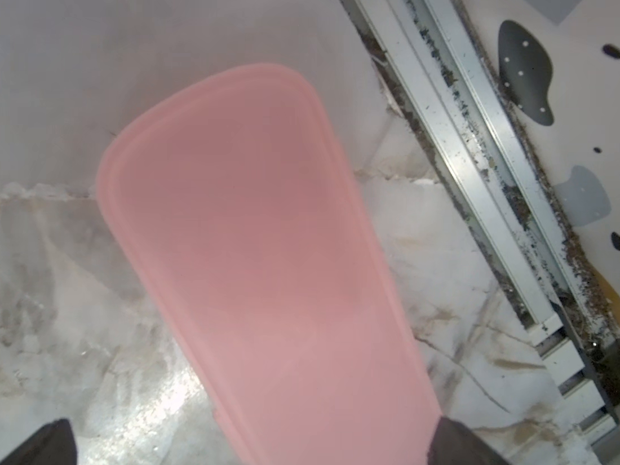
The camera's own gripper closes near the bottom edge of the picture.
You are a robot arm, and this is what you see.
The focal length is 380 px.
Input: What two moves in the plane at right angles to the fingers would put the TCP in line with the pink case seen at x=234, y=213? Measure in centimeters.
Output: 0.7cm to the left, 3.8cm up
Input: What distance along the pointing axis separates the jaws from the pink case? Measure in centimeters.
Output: 4.5cm
